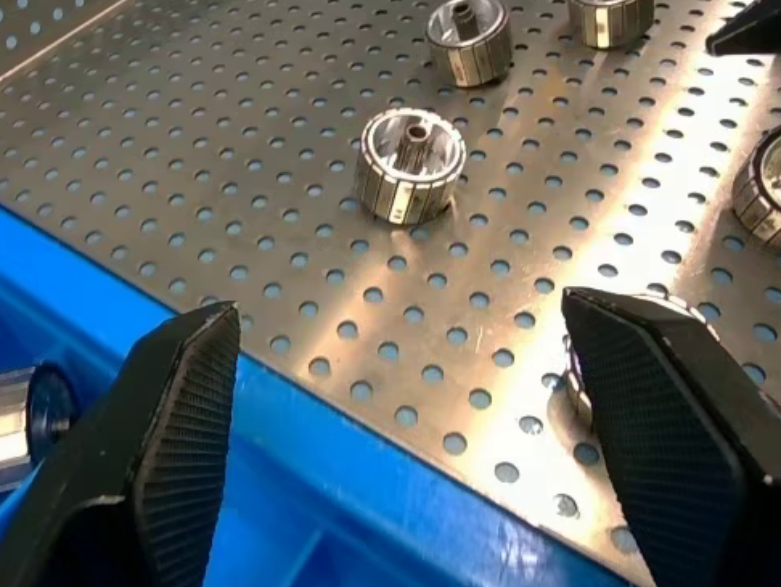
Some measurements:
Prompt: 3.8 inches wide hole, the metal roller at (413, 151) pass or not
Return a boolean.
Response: true

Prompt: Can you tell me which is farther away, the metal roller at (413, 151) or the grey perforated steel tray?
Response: grey perforated steel tray

